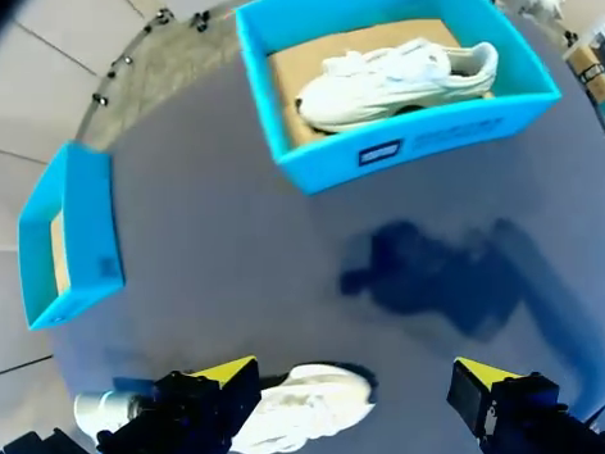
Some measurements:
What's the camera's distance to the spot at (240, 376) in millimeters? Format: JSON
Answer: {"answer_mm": 92}
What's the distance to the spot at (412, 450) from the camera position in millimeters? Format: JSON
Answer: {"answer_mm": 307}
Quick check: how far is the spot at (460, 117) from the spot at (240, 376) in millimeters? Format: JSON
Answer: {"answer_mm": 310}
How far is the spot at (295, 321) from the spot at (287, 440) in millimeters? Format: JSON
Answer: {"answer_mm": 172}
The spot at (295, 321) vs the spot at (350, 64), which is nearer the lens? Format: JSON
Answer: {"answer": "spot at (350, 64)"}
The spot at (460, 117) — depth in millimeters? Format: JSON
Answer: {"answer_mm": 246}
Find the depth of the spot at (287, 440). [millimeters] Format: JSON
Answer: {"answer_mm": 269}
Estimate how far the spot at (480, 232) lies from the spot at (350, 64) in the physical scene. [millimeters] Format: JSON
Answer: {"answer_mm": 300}
